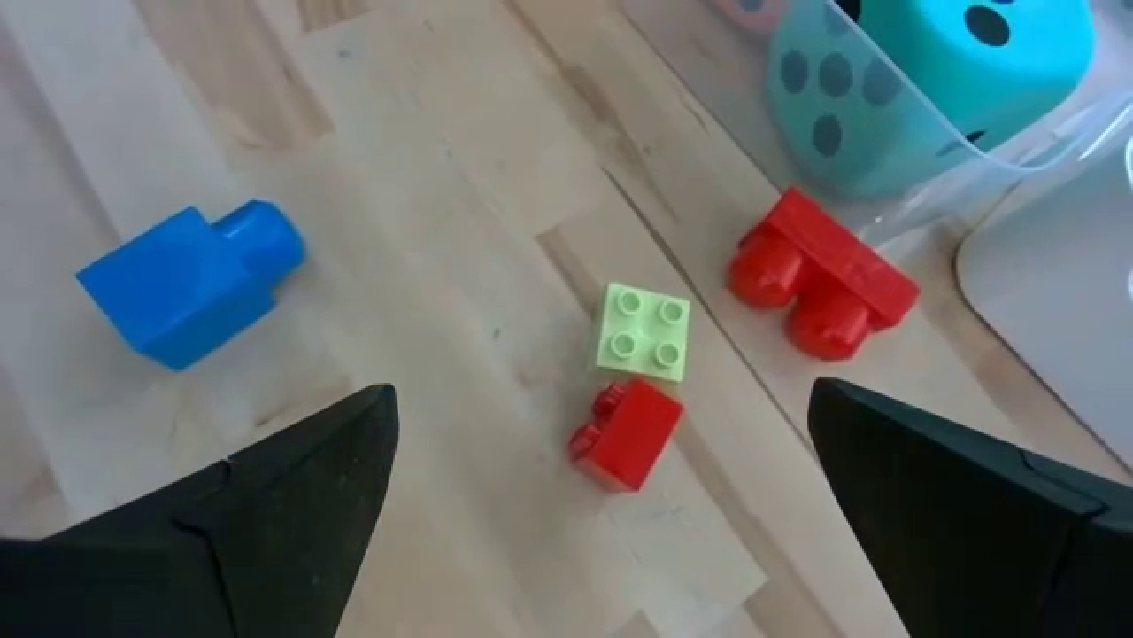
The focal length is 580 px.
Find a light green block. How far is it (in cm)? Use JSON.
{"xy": [643, 339], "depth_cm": 20.6}
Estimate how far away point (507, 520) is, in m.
0.198
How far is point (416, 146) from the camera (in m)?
0.237
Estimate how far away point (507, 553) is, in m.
0.195
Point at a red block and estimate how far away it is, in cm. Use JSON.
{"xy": [801, 259], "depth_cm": 21.9}
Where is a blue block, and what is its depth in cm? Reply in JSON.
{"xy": [179, 286], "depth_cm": 17.4}
